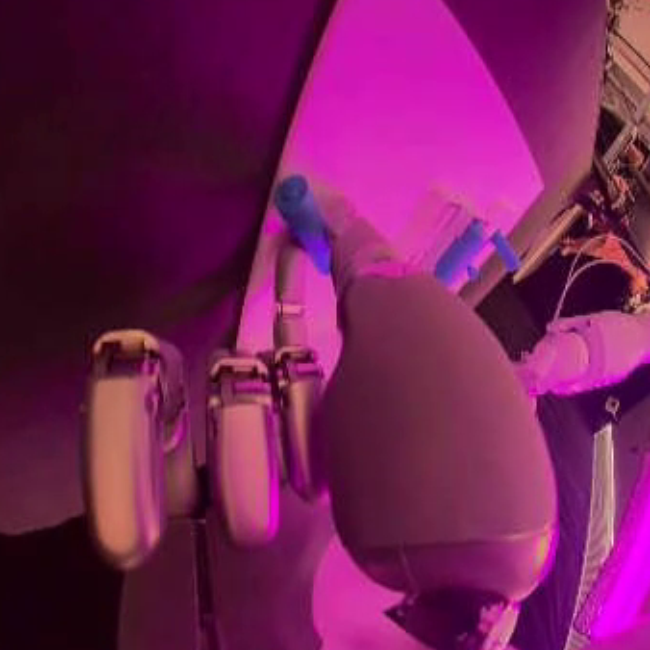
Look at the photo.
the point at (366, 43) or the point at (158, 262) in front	point at (366, 43)
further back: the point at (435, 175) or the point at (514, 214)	point at (514, 214)
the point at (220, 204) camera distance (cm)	9.6
